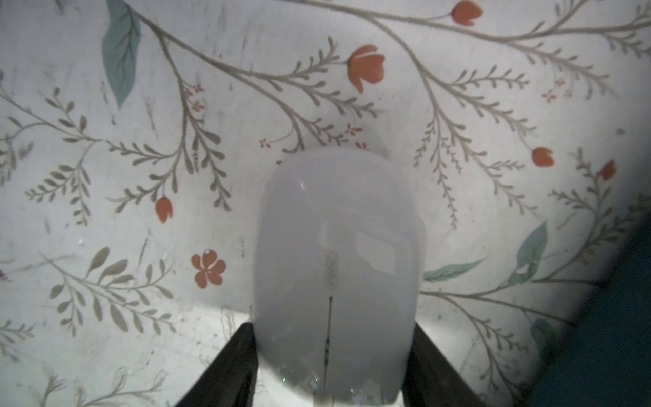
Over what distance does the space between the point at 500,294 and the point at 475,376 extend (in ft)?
0.132

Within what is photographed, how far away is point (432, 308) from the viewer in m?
0.103

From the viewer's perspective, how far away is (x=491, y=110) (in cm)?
9.0

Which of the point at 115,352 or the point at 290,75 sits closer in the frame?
the point at 290,75

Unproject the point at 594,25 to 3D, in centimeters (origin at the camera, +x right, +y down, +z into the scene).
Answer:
(10.0, -6.2, 8.5)

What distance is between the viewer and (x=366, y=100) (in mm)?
91

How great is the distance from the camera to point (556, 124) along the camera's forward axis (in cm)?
9.0

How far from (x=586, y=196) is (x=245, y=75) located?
0.147 meters

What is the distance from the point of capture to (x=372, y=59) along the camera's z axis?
0.290 ft

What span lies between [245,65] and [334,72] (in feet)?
0.115

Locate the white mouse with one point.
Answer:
[338, 247]

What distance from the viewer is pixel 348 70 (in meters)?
0.089

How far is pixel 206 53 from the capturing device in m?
0.090

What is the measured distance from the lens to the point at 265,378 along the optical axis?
0.287ft

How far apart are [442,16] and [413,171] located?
55 millimetres

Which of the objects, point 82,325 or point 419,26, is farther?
point 82,325

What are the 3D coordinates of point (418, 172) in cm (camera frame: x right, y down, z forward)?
(3.9, -1.2, 9.4)
